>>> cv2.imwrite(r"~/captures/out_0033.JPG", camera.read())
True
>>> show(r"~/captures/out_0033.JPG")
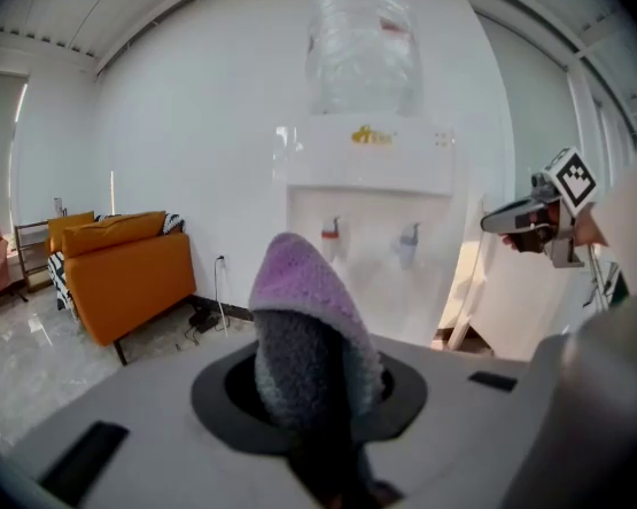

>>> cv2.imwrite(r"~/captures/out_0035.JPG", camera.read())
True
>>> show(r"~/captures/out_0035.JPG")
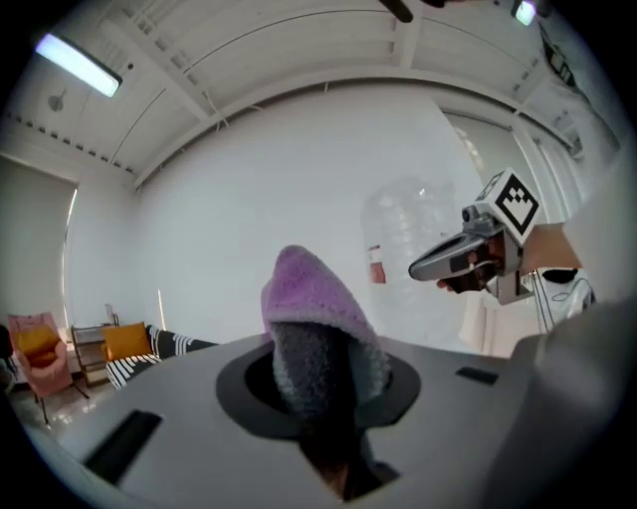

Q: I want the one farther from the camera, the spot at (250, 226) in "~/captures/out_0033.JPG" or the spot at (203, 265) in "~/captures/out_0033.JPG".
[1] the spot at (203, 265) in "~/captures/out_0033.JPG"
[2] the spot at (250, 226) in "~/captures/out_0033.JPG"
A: [1] the spot at (203, 265) in "~/captures/out_0033.JPG"
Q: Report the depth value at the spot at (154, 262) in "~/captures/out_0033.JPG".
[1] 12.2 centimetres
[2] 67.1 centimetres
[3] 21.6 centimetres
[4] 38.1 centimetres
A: [2] 67.1 centimetres
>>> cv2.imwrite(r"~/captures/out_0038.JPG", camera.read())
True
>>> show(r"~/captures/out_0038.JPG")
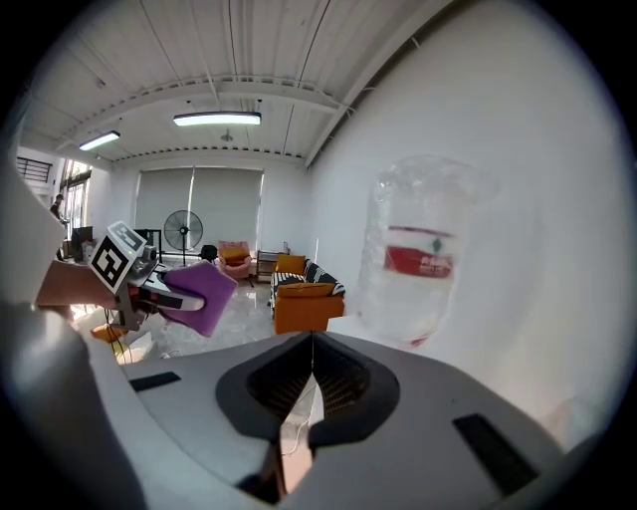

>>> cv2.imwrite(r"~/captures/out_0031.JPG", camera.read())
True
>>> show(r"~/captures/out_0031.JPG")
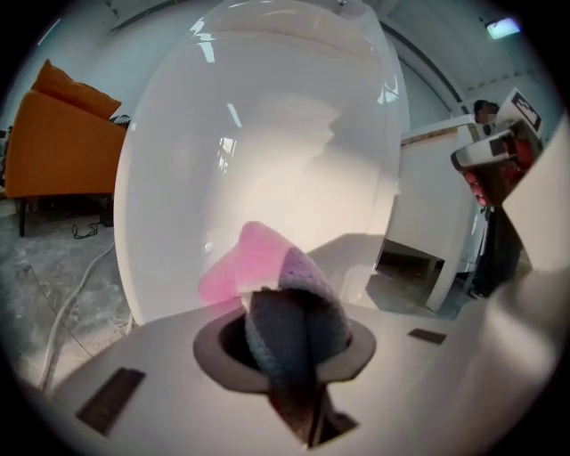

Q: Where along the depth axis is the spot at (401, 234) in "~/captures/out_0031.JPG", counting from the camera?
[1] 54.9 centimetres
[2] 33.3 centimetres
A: [1] 54.9 centimetres
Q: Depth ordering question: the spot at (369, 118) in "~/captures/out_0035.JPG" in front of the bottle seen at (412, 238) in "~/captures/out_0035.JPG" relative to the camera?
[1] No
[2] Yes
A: [1] No
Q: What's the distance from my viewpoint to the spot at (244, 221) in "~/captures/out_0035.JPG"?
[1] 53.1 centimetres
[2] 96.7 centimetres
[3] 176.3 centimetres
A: [2] 96.7 centimetres
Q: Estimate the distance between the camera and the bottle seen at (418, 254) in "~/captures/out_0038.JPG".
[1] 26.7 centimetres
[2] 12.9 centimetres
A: [1] 26.7 centimetres
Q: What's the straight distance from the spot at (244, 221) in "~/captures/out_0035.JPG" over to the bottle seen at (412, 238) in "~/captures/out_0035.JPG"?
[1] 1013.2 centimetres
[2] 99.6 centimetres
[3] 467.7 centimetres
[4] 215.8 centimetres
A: [2] 99.6 centimetres
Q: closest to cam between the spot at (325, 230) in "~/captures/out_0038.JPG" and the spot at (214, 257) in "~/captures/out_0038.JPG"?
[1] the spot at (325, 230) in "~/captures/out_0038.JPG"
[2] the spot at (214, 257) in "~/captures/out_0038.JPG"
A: [1] the spot at (325, 230) in "~/captures/out_0038.JPG"
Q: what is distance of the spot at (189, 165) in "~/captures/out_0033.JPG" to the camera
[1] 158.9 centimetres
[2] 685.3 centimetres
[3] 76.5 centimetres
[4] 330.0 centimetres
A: [3] 76.5 centimetres
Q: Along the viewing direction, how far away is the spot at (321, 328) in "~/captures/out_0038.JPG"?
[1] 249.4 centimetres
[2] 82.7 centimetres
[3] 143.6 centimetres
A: [3] 143.6 centimetres
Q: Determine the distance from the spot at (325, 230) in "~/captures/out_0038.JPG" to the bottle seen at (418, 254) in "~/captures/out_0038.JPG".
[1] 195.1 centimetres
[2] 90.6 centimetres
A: [1] 195.1 centimetres
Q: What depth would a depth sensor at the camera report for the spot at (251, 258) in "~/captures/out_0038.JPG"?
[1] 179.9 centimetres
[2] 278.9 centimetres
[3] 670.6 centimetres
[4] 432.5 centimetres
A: [2] 278.9 centimetres
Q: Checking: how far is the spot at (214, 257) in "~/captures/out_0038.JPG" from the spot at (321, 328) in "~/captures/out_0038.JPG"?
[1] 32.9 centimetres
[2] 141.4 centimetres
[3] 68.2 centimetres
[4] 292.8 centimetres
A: [4] 292.8 centimetres
